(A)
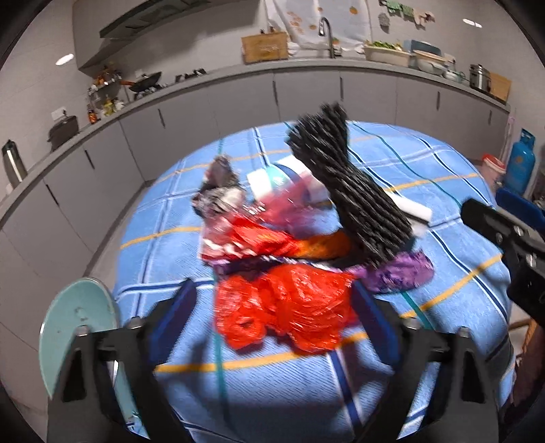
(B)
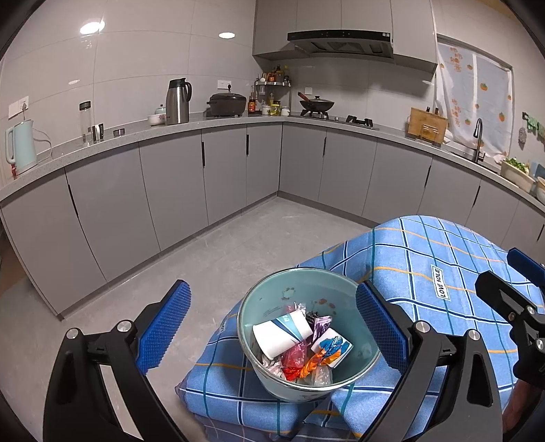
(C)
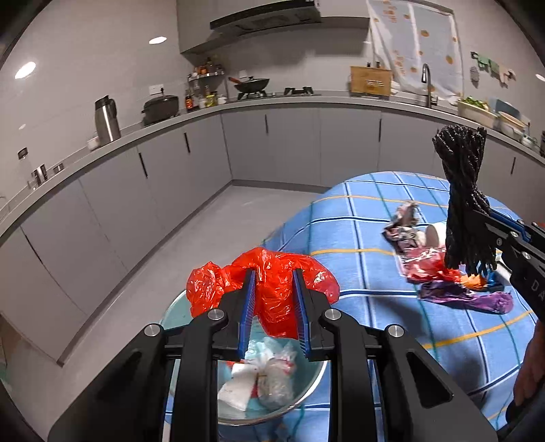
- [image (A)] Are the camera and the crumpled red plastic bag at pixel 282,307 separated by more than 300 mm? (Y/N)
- N
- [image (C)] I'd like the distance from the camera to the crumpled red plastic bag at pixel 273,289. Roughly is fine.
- 115 mm from the camera.
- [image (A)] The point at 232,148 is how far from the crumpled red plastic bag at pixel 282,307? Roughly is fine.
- 362 mm
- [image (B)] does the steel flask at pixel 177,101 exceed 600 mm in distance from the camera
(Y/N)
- Y
